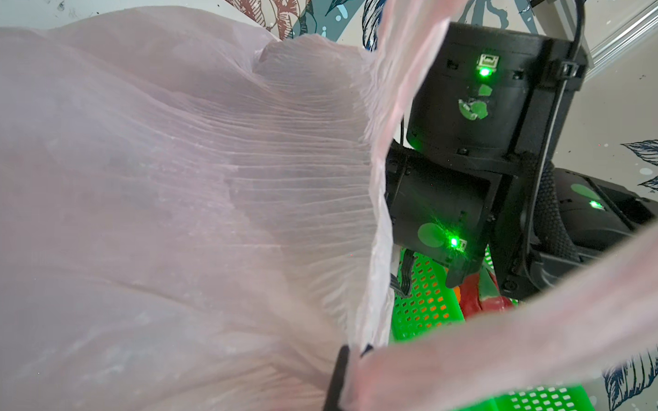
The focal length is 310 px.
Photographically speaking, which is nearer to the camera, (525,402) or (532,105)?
(532,105)

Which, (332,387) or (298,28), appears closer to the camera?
(332,387)

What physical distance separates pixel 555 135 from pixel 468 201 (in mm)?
48

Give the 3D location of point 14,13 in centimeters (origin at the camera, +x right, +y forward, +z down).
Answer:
(-25.0, 26.1, -14.5)

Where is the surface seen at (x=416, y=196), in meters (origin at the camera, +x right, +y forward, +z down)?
(0.047, 0.162, -0.005)

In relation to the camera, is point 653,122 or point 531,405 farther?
point 653,122

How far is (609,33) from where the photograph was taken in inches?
27.12

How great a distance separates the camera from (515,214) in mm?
146

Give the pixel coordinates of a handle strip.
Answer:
[585,329]

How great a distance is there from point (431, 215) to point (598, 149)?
0.81 meters

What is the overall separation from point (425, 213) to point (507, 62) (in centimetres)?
7.6

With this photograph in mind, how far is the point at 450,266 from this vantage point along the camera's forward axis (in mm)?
169

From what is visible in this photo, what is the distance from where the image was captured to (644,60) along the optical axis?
654 millimetres

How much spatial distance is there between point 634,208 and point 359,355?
0.587 ft

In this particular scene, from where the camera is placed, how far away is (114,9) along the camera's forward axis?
337 mm

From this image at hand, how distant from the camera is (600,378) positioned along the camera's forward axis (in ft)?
2.07

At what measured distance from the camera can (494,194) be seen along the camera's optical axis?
0.493 feet

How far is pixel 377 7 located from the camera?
0.57 m
